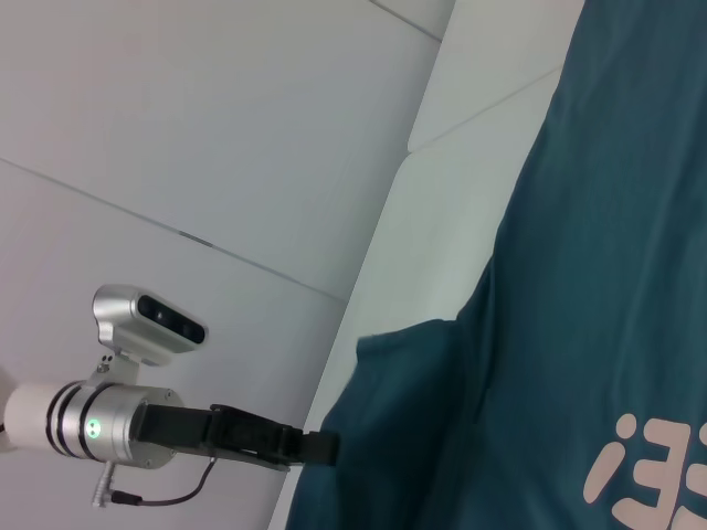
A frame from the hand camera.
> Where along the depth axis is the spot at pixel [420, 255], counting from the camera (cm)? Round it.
Roughly 70 centimetres
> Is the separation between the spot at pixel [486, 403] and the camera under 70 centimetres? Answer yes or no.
Yes
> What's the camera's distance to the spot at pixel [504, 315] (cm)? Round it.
Roughly 48 centimetres
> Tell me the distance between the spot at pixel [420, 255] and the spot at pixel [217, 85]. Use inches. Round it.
Roughly 15 inches
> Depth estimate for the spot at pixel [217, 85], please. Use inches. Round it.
Roughly 34 inches
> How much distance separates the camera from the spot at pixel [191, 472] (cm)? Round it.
Roughly 82 centimetres
